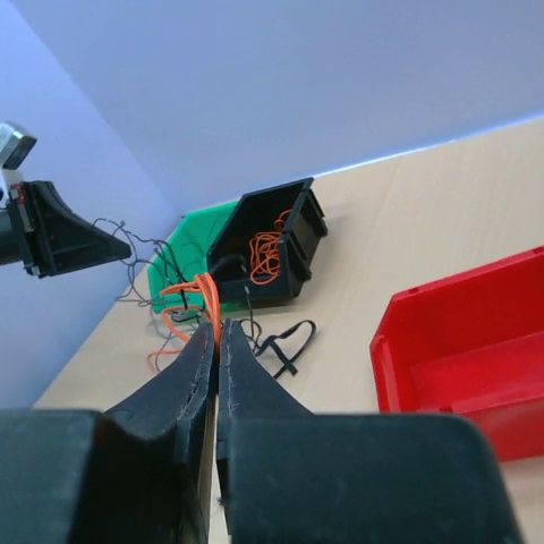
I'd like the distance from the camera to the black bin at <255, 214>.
about 67.8 cm
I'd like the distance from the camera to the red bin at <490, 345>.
about 36.4 cm
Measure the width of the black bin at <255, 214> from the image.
about 17.1 cm
